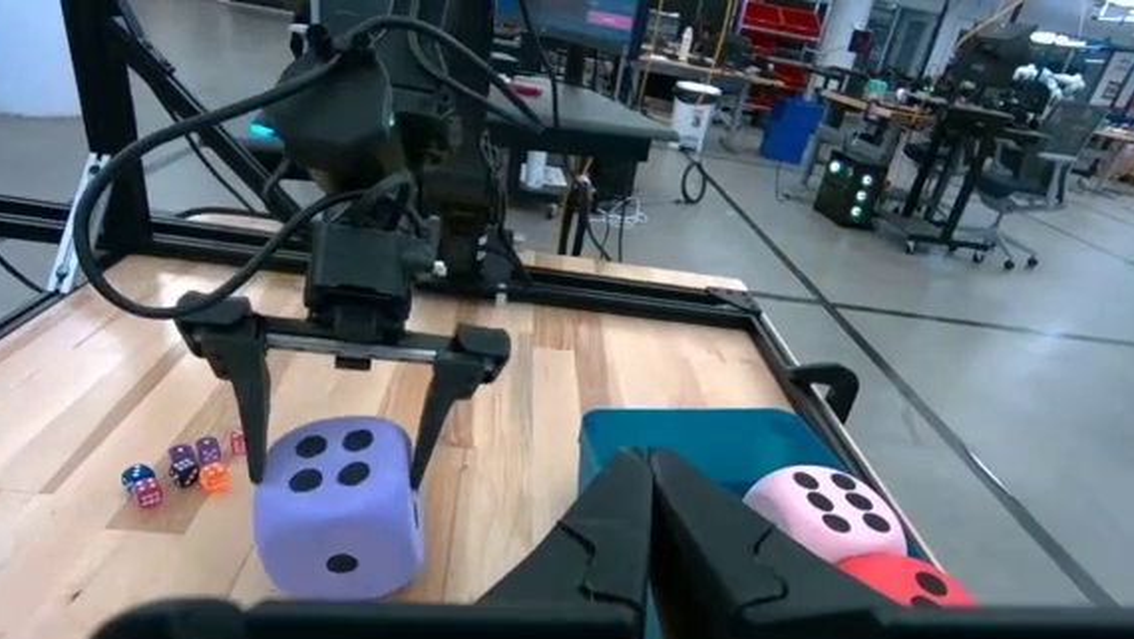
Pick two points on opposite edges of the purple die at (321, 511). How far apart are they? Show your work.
Actual span ≈ 8.3 cm
Opposite edges: (252, 520), (414, 500)
Span in the image = √((414 − 252)² + (520 − 500)²) = 163 px
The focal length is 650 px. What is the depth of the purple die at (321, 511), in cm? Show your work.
Depth = focal length × actual span ÷ span in the image = 650 × 8.3 ÷ 163 = 33.1 cm
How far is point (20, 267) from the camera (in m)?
0.685
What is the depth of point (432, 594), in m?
0.394
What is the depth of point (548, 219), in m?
3.442
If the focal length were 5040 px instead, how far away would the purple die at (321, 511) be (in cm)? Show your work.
Depth = focal length × actual span ÷ span in the image = 5040 × 8.3 ÷ 163 = 256.6 cm
